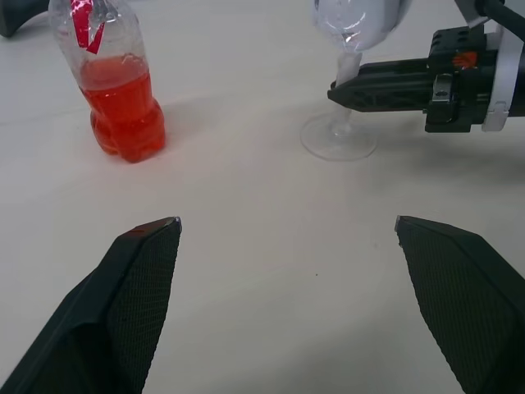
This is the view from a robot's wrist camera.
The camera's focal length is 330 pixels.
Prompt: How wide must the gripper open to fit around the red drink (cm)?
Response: 5.4 centimeters

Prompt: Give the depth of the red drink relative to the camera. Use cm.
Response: 23.2 centimeters

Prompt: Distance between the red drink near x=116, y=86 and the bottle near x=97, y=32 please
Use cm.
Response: 3.6 centimeters

